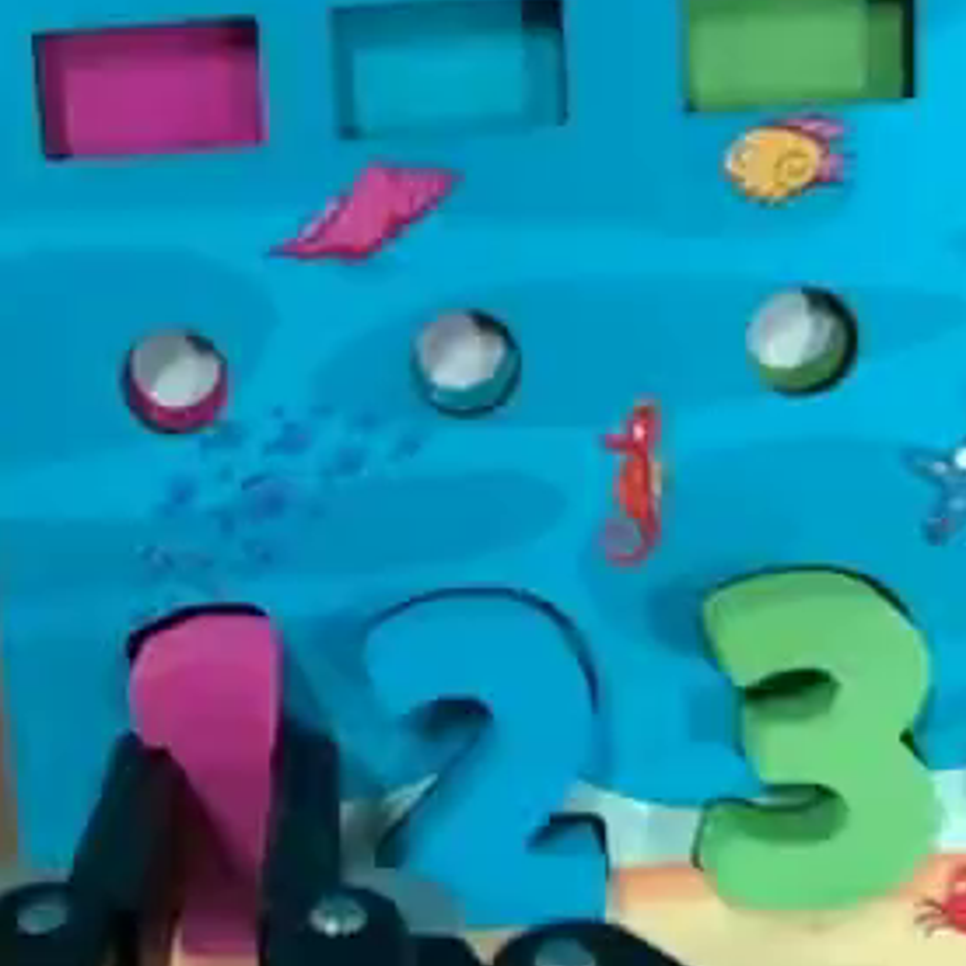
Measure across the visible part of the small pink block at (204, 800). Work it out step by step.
Physical span ≈ 4.0 cm
Opposite edges: (204, 614), (204, 950)
Span in the image = 950 − 614 = 336 px
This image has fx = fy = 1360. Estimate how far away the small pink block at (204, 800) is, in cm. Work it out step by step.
Depth = focal length × physical span ÷ span in the image = 1360 × 4.0 ÷ 336 = 16.2 cm
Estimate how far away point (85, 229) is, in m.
0.163
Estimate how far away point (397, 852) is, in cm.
16.9
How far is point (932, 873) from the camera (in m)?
0.172
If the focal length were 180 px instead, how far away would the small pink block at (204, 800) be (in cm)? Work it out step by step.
Depth = focal length × physical span ÷ span in the image = 180 × 4.0 ÷ 336 = 2.1 cm
